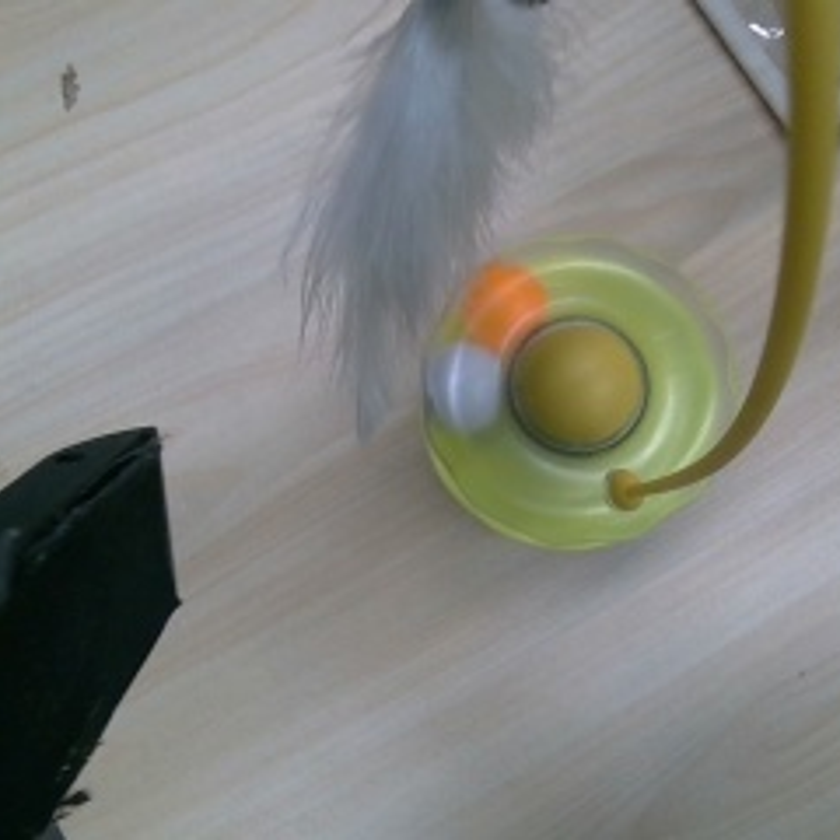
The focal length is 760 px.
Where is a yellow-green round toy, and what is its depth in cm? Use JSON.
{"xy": [582, 393], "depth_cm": 20.4}
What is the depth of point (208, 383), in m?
0.25
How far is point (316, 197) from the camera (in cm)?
26.1
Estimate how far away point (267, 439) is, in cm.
25.3
